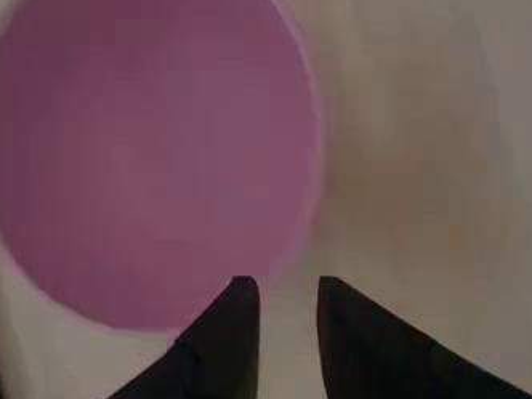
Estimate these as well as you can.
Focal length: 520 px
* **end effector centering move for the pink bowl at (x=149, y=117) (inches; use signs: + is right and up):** (-2.3, +0.5)
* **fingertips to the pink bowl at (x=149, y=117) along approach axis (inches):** 6.1
